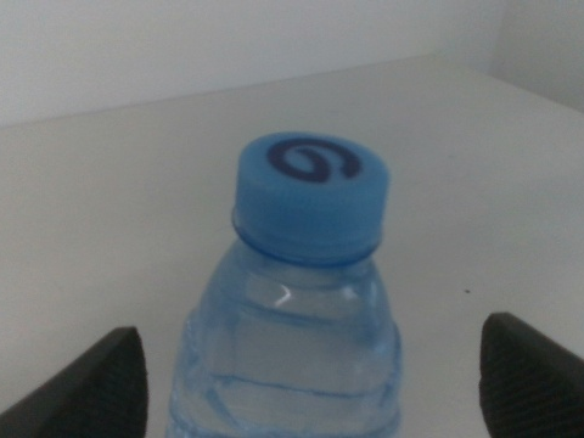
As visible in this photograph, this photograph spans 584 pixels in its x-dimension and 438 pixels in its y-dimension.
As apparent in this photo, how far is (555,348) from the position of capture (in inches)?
3.87

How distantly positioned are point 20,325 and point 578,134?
0.542m

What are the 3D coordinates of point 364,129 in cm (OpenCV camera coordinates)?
(7.2, -8.9, 54.7)

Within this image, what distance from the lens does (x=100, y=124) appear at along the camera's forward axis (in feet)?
1.665

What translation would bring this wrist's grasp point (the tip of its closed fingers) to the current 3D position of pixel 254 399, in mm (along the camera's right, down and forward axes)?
(-23, 56, 146)

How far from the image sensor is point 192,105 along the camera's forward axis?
0.564 meters

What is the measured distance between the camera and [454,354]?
30.0cm

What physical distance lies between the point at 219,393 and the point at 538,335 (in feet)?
0.634

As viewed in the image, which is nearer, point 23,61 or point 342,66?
point 23,61

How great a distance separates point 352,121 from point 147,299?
32.0 cm

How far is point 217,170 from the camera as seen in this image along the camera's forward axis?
0.452m

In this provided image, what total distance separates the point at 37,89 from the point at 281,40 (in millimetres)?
260

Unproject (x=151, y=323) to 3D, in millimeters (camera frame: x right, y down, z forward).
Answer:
(-76, 57, 301)

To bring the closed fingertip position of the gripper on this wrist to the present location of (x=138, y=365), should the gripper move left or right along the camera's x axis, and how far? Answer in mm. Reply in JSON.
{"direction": "left", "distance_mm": 37}

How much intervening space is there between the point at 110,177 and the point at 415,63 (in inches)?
18.77

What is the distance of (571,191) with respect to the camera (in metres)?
0.465

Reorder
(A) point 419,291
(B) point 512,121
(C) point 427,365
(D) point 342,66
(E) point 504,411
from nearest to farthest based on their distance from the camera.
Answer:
1. (E) point 504,411
2. (C) point 427,365
3. (A) point 419,291
4. (B) point 512,121
5. (D) point 342,66

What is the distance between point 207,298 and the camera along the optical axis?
322 millimetres

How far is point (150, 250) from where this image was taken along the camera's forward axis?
1.166 ft

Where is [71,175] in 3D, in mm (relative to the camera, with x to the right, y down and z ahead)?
(-169, -33, 425)

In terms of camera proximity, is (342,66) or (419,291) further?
(342,66)

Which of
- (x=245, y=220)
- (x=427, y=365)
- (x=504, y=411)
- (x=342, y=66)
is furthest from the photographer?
(x=342, y=66)

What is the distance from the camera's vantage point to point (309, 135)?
52.0 cm

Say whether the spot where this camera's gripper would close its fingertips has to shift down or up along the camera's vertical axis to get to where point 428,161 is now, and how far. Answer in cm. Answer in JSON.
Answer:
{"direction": "up", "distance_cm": 8.3}

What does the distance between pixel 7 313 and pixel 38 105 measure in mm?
259

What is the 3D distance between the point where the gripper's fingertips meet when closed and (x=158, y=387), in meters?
0.170
